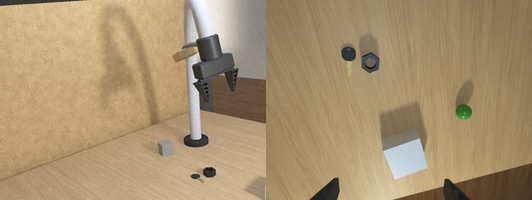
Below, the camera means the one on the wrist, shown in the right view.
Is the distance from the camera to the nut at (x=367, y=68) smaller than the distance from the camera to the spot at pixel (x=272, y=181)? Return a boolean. true
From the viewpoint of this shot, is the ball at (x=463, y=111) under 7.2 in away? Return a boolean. false
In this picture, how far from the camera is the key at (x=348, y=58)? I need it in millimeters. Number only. 324
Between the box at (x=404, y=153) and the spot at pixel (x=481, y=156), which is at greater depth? spot at pixel (x=481, y=156)
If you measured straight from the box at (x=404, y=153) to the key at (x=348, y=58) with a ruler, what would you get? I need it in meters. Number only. 0.235
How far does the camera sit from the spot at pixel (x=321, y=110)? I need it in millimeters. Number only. 359
